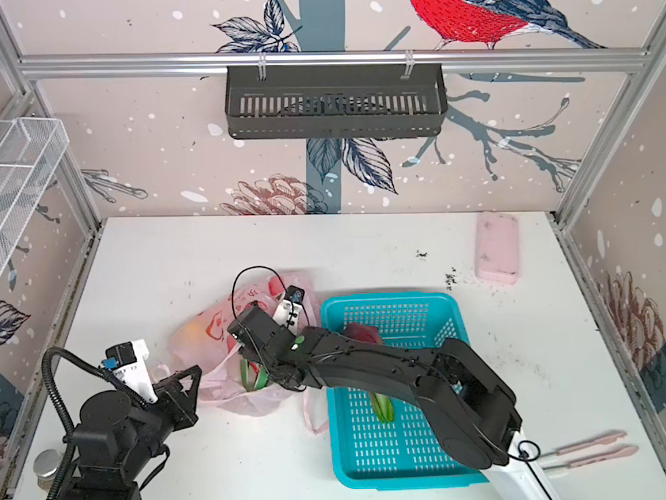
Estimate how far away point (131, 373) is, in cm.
67.9
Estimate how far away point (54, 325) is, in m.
1.114
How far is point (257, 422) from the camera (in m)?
0.910
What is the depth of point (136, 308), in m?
1.080
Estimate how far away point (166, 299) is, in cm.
110.0
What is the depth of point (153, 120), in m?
1.088
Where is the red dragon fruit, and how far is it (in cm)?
(353, 332), 93.2 cm
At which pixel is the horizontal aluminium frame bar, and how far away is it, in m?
(28, 63), 0.963 m
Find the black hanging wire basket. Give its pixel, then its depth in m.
(305, 101), 1.099 m
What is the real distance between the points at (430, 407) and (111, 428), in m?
0.357
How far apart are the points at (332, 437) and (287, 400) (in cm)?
14.6
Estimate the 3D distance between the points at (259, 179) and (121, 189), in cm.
34.6
